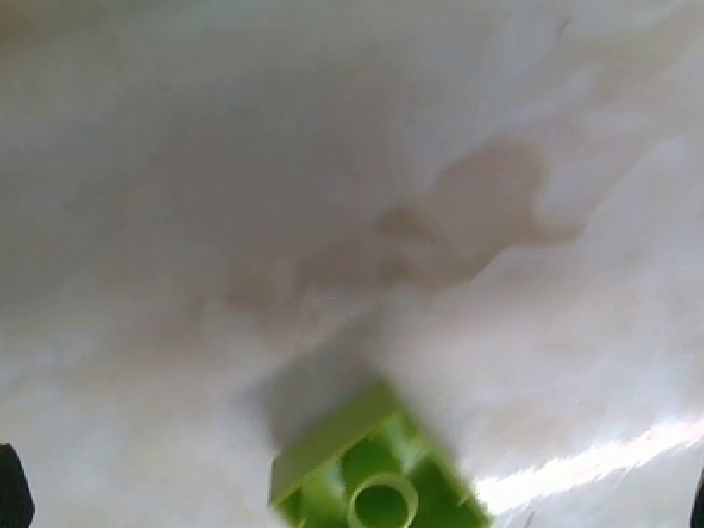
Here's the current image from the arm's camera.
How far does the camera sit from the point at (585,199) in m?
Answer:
0.153 m
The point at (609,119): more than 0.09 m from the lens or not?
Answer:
yes
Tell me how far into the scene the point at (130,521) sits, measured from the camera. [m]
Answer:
0.151 m
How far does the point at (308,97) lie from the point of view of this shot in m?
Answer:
0.144 m
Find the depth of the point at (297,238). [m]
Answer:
0.148 m
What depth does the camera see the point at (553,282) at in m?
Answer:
0.154 m
